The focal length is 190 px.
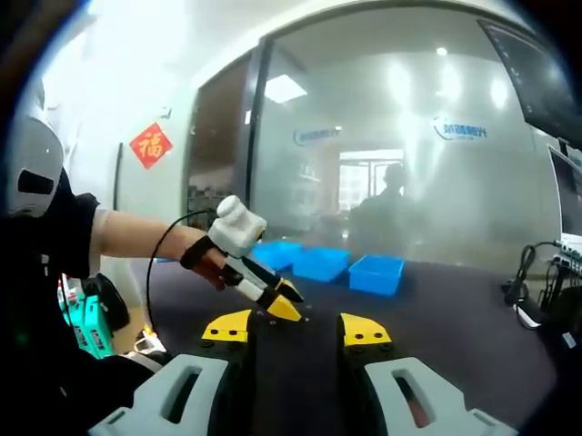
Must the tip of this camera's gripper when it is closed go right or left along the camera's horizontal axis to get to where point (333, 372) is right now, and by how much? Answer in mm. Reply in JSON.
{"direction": "right", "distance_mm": 26}

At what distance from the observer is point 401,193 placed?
65.0cm

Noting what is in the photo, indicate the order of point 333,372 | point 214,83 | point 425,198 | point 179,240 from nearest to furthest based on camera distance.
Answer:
point 333,372
point 179,240
point 425,198
point 214,83

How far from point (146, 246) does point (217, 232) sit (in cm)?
12.6

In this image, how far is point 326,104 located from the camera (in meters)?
0.778

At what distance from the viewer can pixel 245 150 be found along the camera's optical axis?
39.92 inches

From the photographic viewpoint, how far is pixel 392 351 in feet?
0.197

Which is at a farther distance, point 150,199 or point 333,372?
point 150,199

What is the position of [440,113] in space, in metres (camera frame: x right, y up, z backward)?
(0.550, 0.440, -0.513)

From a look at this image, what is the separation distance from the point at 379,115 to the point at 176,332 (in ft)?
2.985

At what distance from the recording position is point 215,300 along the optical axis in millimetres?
334

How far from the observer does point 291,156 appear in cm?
90.4

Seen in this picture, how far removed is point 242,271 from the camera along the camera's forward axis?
25.0cm

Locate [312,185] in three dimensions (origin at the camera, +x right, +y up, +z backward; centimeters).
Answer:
(5.3, 17.5, -85.5)

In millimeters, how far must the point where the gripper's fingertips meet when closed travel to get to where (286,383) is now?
119

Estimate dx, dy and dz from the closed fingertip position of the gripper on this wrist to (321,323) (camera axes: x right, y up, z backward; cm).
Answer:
(2.2, -10.4, -15.2)

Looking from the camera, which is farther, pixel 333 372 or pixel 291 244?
pixel 291 244

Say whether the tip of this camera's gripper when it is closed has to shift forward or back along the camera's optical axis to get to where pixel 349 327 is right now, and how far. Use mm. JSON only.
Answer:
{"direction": "back", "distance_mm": 47}

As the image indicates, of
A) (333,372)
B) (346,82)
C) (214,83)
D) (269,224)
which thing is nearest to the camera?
(333,372)

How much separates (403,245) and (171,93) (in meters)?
2.222

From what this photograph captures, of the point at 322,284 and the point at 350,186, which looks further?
the point at 350,186

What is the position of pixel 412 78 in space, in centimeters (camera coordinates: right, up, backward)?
(48.0, 62.9, -54.3)

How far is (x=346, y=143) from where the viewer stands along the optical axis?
74.8 cm

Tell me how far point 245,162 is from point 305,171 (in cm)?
37.7

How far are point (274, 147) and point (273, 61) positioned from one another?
678 mm

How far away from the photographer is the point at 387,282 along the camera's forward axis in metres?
0.370

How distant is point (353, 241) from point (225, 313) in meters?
0.599
